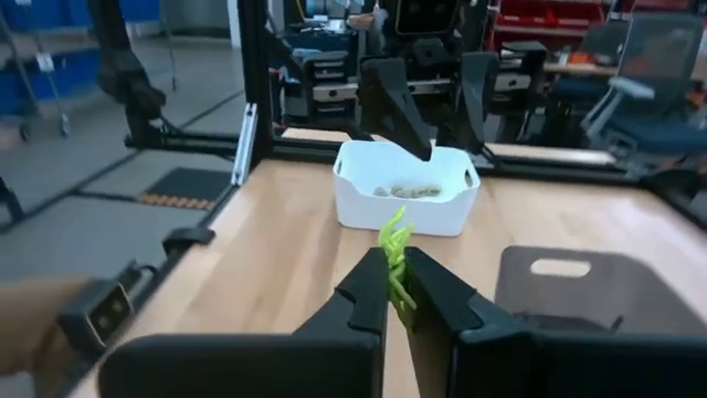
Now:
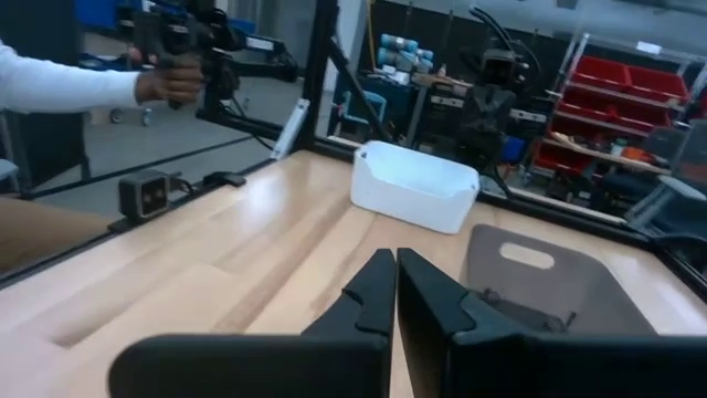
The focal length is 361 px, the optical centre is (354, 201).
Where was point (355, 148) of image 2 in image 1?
[321, 145]
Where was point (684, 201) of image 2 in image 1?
[633, 100]
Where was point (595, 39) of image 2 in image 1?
out of view
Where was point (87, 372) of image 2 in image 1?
out of view
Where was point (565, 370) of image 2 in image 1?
on the gripper
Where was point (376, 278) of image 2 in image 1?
on the gripper
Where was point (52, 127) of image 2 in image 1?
out of view
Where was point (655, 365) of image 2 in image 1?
on the gripper
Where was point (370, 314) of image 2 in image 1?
on the gripper
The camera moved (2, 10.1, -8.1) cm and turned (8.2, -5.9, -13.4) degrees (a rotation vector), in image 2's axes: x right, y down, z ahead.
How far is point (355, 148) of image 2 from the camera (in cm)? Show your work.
Same point in image 1: (321, 145)
Lens distortion: small
Without the rotation = (321, 145) rotated by (-8.2, 5.9, 13.4) degrees = (366, 195)
Disparity in y = 195 - 148 = 47 px
Pixels from centre = 195 - 201 = -6 px
Depth = (focal length * move down - pixels from centre * move ahead) / disparity = (361 * 10.1 - (-6) * (-8.1)) / 47 = (3646.1 - 48.6) / 47 = 3597.5 / 47 = 76.5 cm
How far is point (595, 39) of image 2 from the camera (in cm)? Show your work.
Same point in image 1: out of view, so can't triangulate
Depth by eye ≈ 338.4 cm
